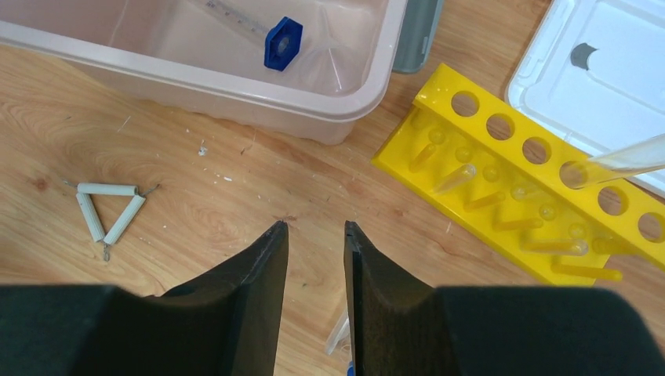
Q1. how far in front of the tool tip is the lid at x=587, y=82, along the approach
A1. 23.1cm.

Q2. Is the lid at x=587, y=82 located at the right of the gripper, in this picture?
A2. Yep.

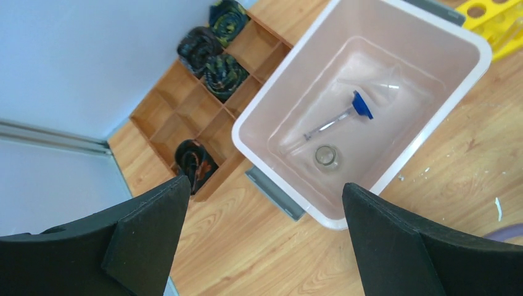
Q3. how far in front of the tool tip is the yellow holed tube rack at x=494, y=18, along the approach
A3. 29.9cm.

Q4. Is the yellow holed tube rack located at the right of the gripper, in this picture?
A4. Yep.

